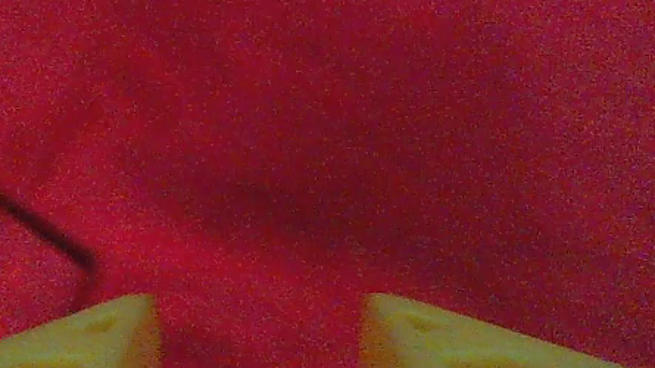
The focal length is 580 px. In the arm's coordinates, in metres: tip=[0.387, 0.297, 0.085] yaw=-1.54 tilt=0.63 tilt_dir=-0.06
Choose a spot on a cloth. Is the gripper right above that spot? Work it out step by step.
Cloth: pixel (296, 56)
Going straight down, the gripper lands at: (245, 284)
Gap right in the image ≈ 0.014 m
Gap up in the image ≈ 0.059 m
Image right, in the arm's axes = (cos(yaw), sin(yaw)) = (cos(-1.54), sin(-1.54)) = (0.031, -1.000)
Image up, in the arm's axes = (-sin(yaw), cos(yaw)) = (1.000, 0.031)
Move = gap right × image right + gap up × image up = 0.014 × (0.031, -1.000) + 0.059 × (1.000, 0.031) = (0.059, -0.012) m
New position = tip + move = (0.387, 0.297) + (0.059, -0.012) = (0.446, 0.285) m
Length of the move = √(0.059² + (-0.012)²) = 0.060 m
Lined up (within 0.02 m)? 0.060 ≥ 0.02, so no
